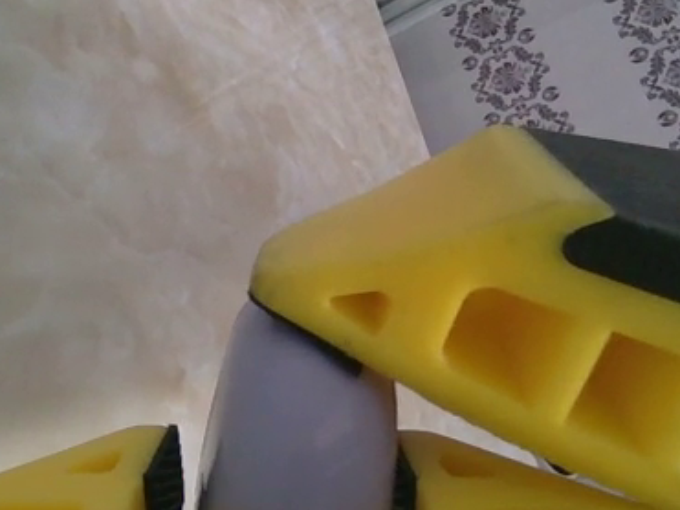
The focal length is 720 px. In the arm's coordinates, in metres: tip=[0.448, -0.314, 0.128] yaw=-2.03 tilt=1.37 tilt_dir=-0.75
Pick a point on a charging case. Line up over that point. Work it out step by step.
Charging case: pixel (285, 472)
Going straight down, the gripper lands at: (281, 463)
Gap right in the picture ≈ -0.017 m
Gap up in the picture ≈ -0.009 m
Picture right, in the arm's axes = (cos(yaw), sin(yaw)) = (cos(-2.03), sin(-2.03)) = (-0.443, -0.896)
Picture up, in the arm's axes = (-sin(yaw), cos(yaw)) = (0.896, -0.443)
Move = gap right * picture right + gap up * picture up = -0.017 * (-0.443, -0.896) + (-0.009) * (0.896, -0.443) = (-0.001, 0.019) m
New position = tip + move = (0.448, -0.314) + (-0.001, 0.019) = (0.447, -0.295) m
Length of the move = sqrt((-0.001)^2 + 0.019^2) = 0.019 m
Lined up before the move (within 0.02 m)? 0.019 < 0.02, so yes
